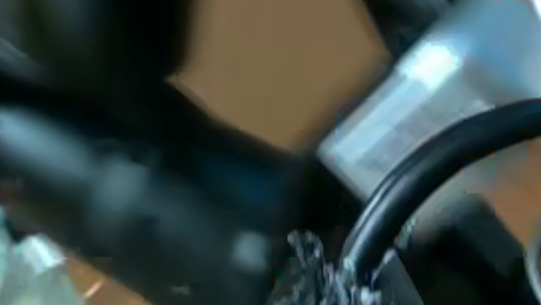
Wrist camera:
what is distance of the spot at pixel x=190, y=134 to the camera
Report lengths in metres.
0.186

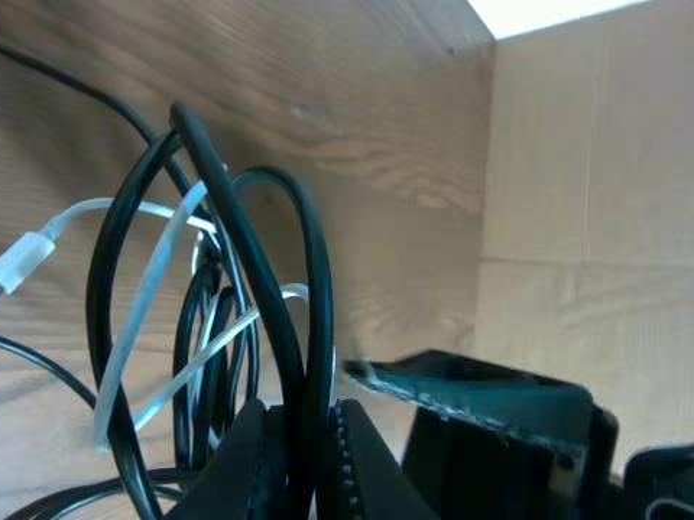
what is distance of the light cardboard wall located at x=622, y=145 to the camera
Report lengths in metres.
0.774

